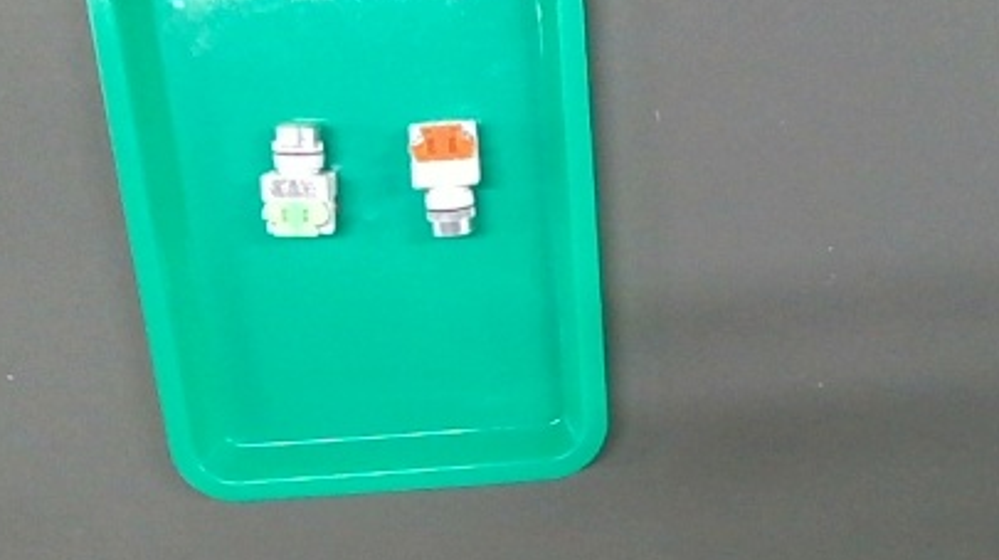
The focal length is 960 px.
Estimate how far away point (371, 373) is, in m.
0.593
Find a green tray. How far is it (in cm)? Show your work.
Position in the image: (368, 358)
Edges: (127, 216), (592, 183)
Size in pixels = √((592 − 127)² + (216 − 183)²) = 466 px
Real size ≈ 26.2 cm
Distance from the camera = focal length × real size / size in pixels = 960 × 26.2 / 466 = 54.0 cm
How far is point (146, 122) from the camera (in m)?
0.532
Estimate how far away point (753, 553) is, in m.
0.632
